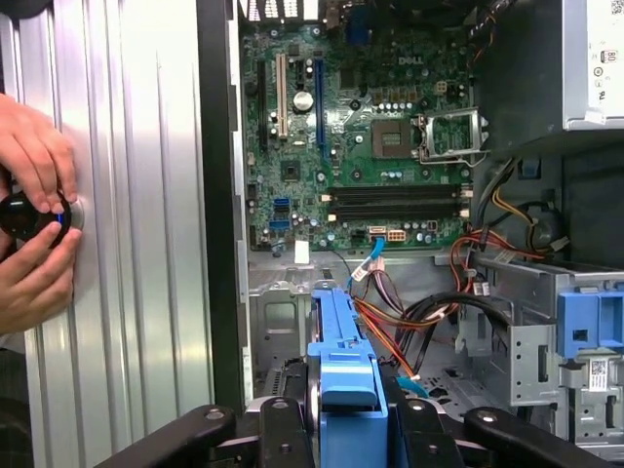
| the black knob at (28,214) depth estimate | 15.2 inches |
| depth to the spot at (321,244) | 16.3 inches |
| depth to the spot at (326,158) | 16.3 inches |
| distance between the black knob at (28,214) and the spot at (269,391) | 11.8 inches |
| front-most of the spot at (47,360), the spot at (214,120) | The spot at (214,120) |
